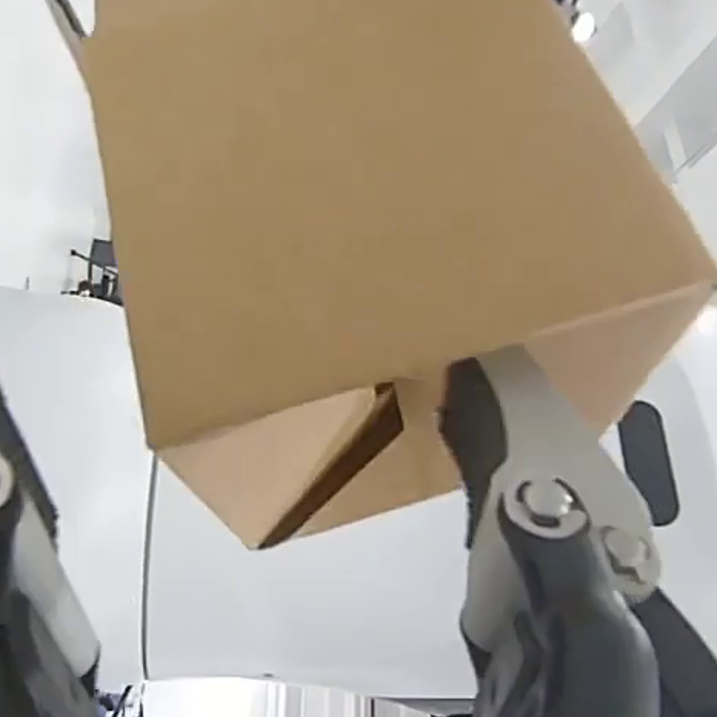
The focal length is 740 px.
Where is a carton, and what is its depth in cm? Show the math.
Location: (356, 157)
Endpoints: (120, 267), (617, 105)
Size in pixels = √((617 - 120)² + (267 - 105)²) = 523 px
True size ≈ 8.4 cm
Distance = focal length × true size / size in pixels = 740 × 8.4 / 523 = 11.9 cm
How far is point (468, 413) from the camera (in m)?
0.11
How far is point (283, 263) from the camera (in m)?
0.11
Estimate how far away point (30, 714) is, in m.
0.07
